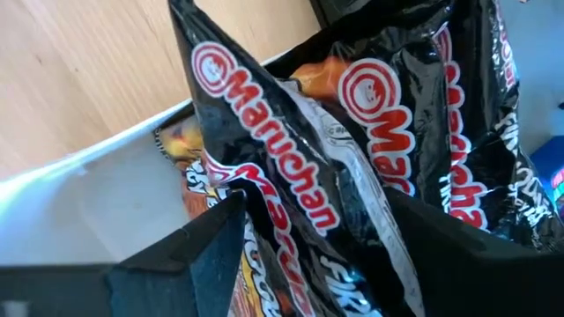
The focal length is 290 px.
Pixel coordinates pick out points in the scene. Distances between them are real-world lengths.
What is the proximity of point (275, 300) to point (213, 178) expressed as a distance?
5.2cm

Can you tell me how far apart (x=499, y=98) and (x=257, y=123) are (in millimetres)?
81

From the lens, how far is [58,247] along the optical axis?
0.149 metres

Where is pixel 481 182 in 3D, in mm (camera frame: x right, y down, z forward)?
(75, 9, 105)

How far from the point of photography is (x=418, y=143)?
9.6 cm

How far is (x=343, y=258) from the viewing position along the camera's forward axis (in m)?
0.082

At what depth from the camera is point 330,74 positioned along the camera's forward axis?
0.097 metres

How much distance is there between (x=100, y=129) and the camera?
0.150 m

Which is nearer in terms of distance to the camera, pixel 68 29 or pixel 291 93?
pixel 291 93

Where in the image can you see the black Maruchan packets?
(352, 132)

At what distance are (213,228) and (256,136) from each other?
30 mm

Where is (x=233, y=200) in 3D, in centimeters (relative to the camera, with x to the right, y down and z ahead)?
(-1.6, 1.4, 9.5)

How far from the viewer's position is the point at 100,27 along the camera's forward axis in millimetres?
146

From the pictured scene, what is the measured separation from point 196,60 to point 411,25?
0.067m

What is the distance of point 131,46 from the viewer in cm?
15.2

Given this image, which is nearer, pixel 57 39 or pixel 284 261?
pixel 284 261

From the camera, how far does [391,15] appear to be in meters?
0.092
